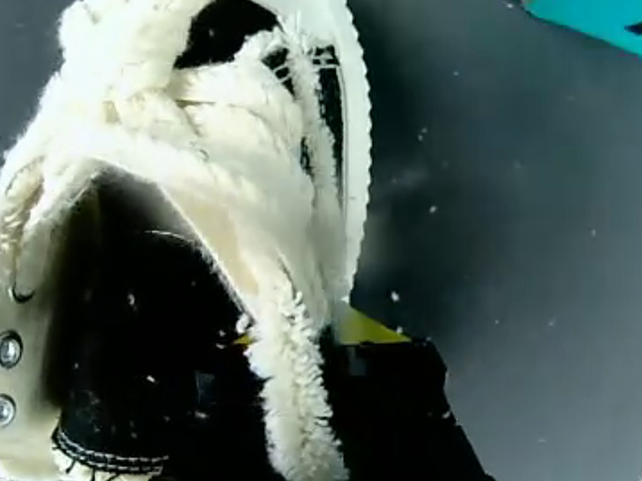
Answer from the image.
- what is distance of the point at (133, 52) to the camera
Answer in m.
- 0.069 m.
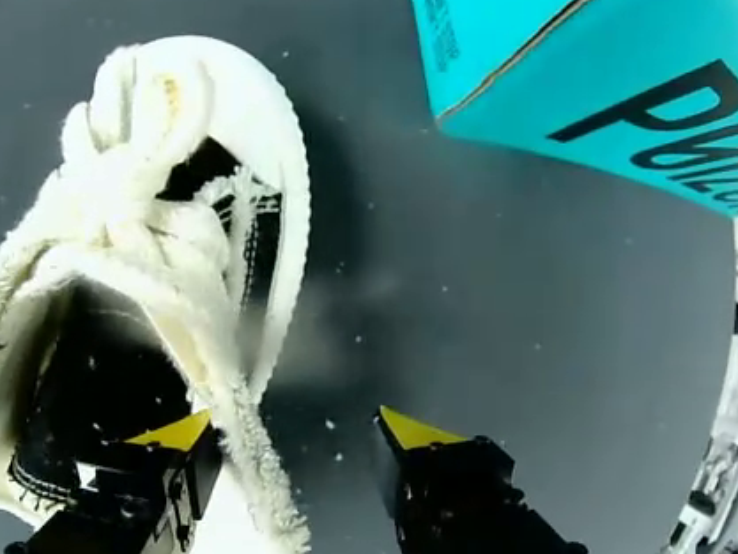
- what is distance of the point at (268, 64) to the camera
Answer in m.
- 0.153 m.
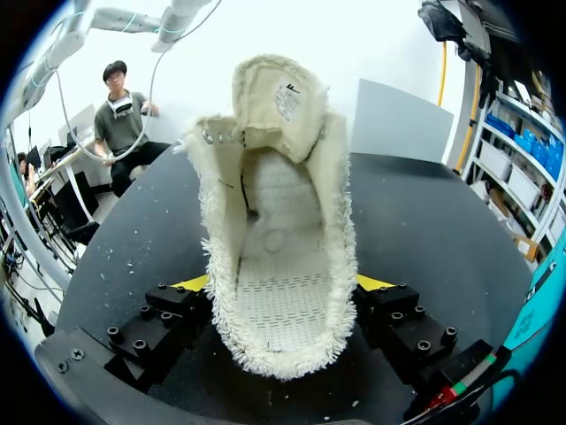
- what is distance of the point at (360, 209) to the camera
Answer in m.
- 0.190 m.
